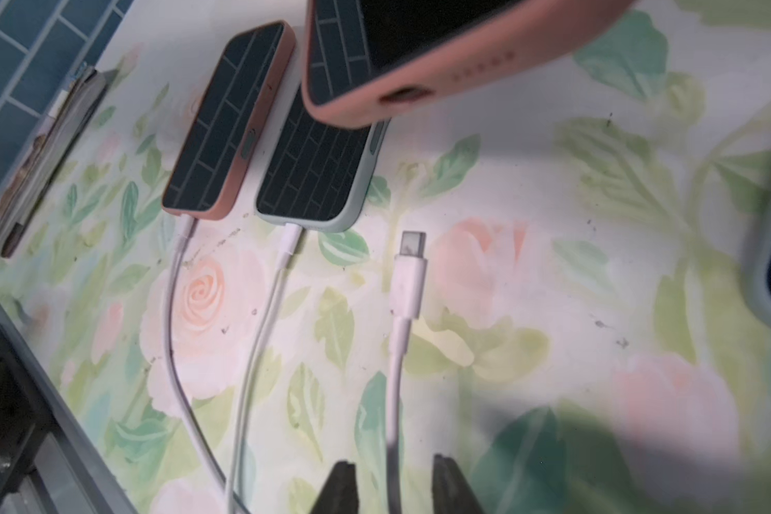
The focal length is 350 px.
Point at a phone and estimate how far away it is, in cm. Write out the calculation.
Position in the image: (209, 169)
Edges: (192, 215), (268, 24)
Size in the image = √((268 - 192)² + (215 - 24)²) = 206 px
Physical size ≈ 15.0 cm
Distance = focal length · physical size / size in the image = 350 · 15.0 / 206 = 25.5 cm
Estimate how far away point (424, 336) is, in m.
0.148
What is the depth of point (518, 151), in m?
0.155
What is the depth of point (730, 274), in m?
0.111
